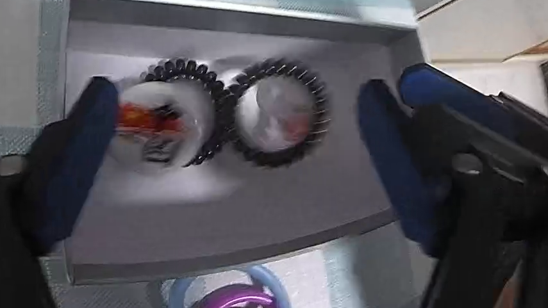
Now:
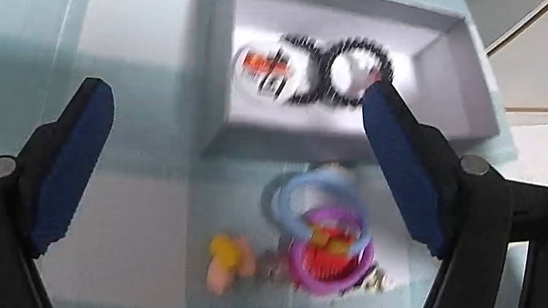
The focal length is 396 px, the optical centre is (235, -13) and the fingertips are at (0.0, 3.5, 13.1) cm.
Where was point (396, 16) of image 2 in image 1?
[321, 34]
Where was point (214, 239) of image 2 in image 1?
out of view
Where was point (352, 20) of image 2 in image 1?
[261, 40]
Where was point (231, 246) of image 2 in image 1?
out of view
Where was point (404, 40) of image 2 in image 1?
[334, 56]
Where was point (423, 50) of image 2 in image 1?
[358, 65]
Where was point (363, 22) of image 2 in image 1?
[276, 41]
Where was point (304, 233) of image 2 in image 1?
out of view
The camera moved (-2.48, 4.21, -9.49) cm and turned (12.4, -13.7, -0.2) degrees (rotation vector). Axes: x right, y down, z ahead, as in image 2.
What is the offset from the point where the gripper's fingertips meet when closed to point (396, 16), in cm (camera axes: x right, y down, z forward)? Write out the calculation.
In image 1: (321, 34)
Lens distortion: small
Without the rotation = (321, 34) rotated by (-12.4, 13.7, 0.2) degrees = (436, 134)
Disparity in y = 134 − 16 = 118 px
Pixels from centre = 134 − (-13) = 147 px
Depth = (focal length × move down − pixels from centre × move ahead) ÷ disparity = (396 × 4.21 − 147 × (-9.49)) ÷ 118 = (1667.16 − (-1395.03)) ÷ 118 = 3062.19 ÷ 118 = 26.0 cm
Right of the camera ≈ 11.2 cm
Down from the camera ≈ 2.1 cm
From the fingertips = (right, down, depth) − fingertips = (11.2, 2.1, 26.0) − (0.0, 3.5, 13.1) = (11.2, -1.4, 12.9) cm
Between the fingers? no
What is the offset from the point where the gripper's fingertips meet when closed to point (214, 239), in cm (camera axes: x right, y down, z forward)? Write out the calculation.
In image 1: out of view, so can't triangulate
Depth by eye ≈ 17.2 cm
Right of the camera ≈ -1.1 cm
Down from the camera ≈ 12.8 cm
From the fingertips = (right, down, depth) − fingertips = (-1.1, 12.8, 17.2) − (0.0, 3.5, 13.1) = (-1.1, 9.3, 4.1) cm
Between the fingers? no
